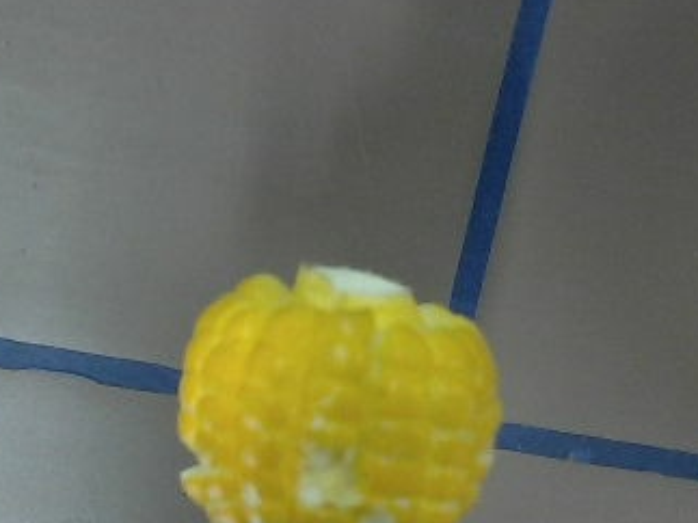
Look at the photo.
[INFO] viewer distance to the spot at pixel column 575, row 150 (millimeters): 348
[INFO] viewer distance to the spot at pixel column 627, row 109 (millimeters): 348
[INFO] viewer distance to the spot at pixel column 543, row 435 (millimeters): 367
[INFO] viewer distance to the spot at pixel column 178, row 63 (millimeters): 319
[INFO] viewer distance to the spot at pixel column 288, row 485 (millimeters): 132
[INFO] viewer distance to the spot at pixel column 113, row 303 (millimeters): 331
